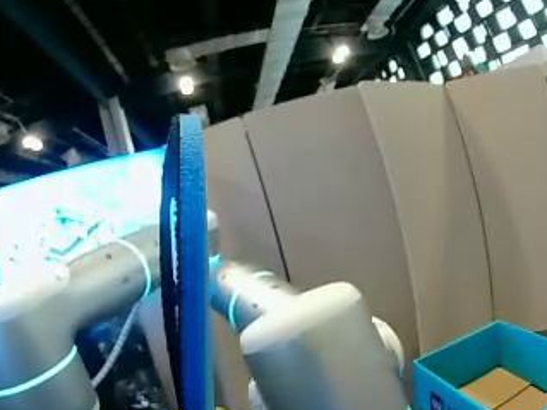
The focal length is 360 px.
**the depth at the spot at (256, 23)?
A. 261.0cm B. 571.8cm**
B

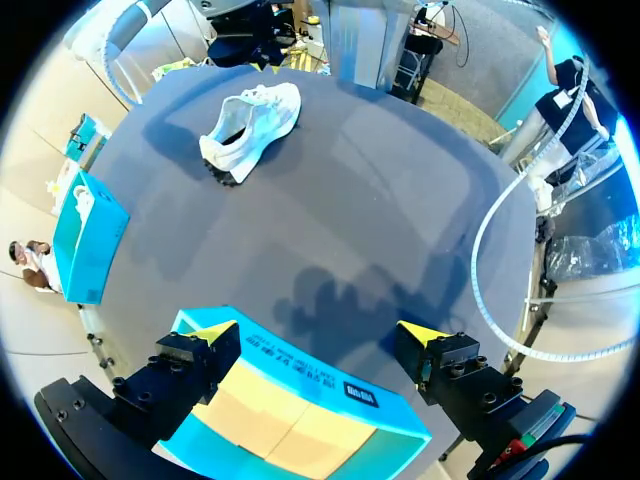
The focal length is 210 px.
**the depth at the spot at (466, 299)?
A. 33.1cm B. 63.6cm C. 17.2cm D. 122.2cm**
A

